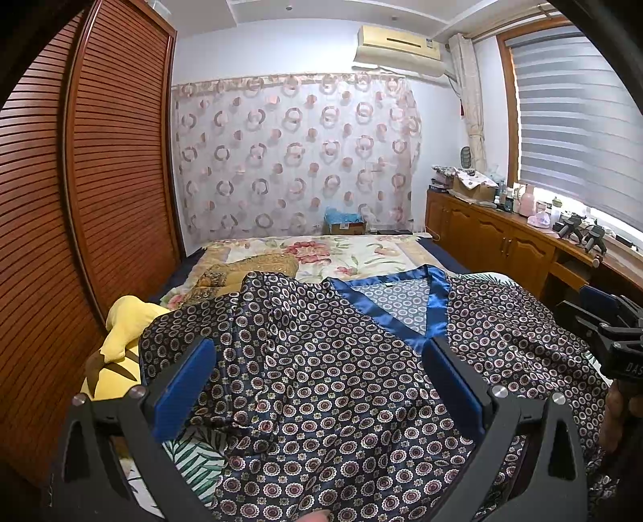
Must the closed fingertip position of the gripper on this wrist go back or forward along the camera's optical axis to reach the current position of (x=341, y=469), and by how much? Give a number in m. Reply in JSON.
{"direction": "forward", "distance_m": 0.022}

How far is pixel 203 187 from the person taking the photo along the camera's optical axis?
1.986 metres

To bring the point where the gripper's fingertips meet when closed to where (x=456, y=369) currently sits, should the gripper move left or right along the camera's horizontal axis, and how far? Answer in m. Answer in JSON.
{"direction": "right", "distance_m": 0.052}

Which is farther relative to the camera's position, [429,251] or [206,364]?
[429,251]

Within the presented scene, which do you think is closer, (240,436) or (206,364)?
(206,364)

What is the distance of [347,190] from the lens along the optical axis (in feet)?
7.128

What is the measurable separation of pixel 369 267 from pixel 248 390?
1.027 metres

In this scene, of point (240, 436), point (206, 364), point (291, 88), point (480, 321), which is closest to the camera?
point (206, 364)

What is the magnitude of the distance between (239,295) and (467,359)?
12.89 inches

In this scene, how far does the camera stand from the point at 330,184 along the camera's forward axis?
2.136m

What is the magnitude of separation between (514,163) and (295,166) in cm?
192.8

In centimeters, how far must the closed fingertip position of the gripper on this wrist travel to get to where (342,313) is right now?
27.0

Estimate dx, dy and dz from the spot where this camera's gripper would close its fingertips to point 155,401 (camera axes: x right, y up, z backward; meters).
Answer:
(-0.052, -0.008, 0.074)

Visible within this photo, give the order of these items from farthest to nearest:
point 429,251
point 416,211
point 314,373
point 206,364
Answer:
point 416,211 > point 429,251 > point 314,373 > point 206,364

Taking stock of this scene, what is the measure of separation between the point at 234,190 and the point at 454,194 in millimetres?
1933

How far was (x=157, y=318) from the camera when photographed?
31.5 centimetres

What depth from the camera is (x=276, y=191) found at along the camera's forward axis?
209.9 centimetres

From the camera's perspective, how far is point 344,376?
279 millimetres

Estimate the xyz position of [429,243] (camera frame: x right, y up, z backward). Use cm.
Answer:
(72.7, 14.9, -152.4)

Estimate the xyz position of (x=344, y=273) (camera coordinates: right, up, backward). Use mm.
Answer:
(115, -34, -1146)

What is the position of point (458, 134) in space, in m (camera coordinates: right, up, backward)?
(1.454, 1.385, -2.014)

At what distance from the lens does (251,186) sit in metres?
2.049

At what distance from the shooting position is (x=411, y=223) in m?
2.349

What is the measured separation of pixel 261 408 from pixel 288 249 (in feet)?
4.058

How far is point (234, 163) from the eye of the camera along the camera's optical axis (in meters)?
1.944

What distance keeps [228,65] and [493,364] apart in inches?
100.87

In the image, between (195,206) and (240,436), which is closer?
(240,436)
